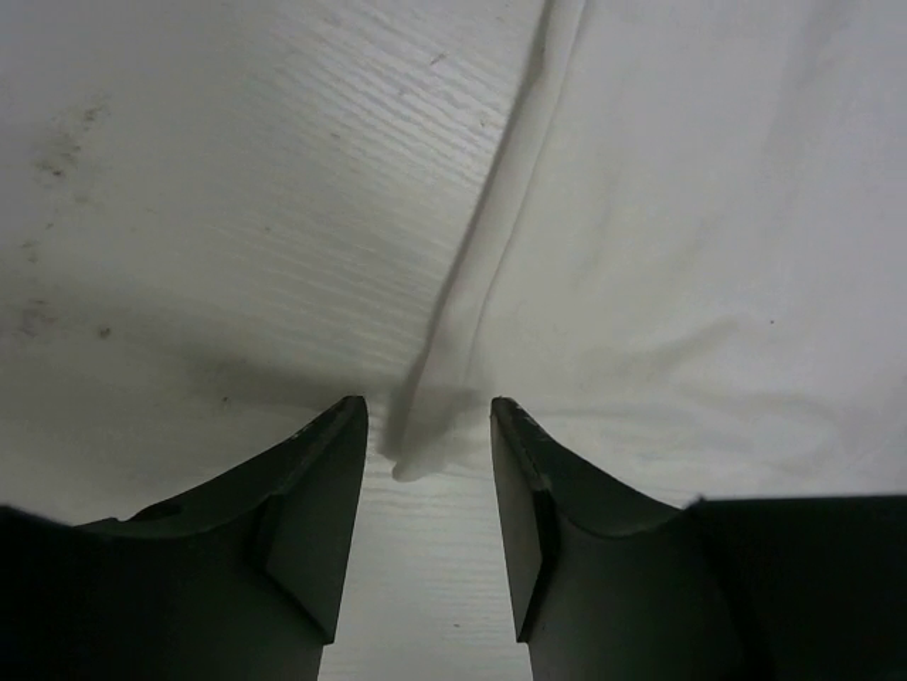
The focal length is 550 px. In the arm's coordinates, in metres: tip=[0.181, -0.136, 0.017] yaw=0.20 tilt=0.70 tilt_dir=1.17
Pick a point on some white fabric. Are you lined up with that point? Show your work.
White fabric: pixel (685, 294)
Going straight down, the gripper lands at: (408, 394)
Gap right in the picture ≈ 0.102 m
Gap up in the picture ≈ 0.019 m
Picture right, in the arm's axes = (cos(yaw), sin(yaw)) = (cos(0.20), sin(0.20)) = (0.980, 0.199)
Picture up, in the arm's axes = (-sin(yaw), cos(yaw)) = (-0.199, 0.980)
Move = gap right × picture right + gap up × picture up = 0.102 × (0.980, 0.199) + 0.019 × (-0.199, 0.980) = (0.096, 0.039) m
Goal = tip + move = (0.181, -0.136) + (0.096, 0.039) = (0.277, -0.097) m
Length of the move = √(0.096² + 0.039²) = 0.104 m
Lined up (within 0.02 m)? 0.104 ≥ 0.02, so no
